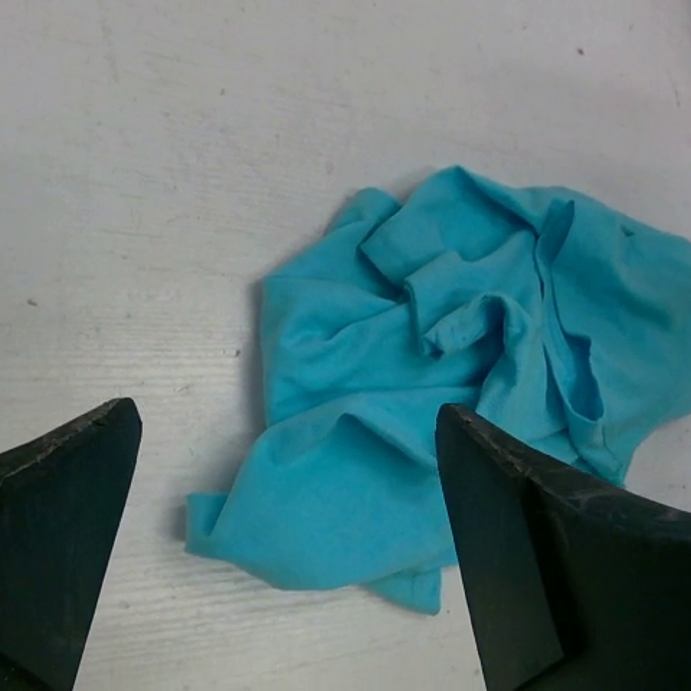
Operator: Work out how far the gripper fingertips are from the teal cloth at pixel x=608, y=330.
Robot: 293 millimeters
